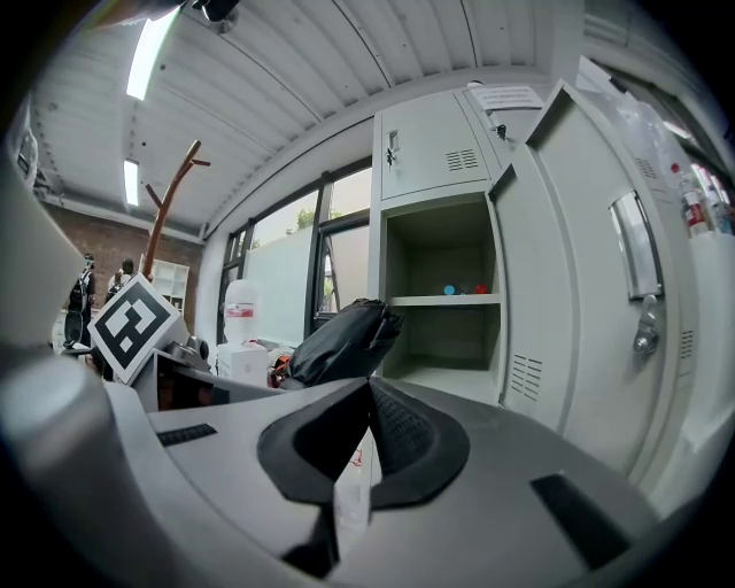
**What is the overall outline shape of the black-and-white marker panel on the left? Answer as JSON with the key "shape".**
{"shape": "square"}

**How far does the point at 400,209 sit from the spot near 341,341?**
around 35.5cm

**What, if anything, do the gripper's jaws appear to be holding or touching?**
Possibly a folded black fabric item

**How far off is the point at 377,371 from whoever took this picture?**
around 37.4cm

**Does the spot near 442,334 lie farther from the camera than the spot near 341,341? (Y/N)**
Y

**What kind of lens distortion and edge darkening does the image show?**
It has strong fisheye distortion, with the corners fading to black.

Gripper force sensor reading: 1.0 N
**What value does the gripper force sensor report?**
1.0 N

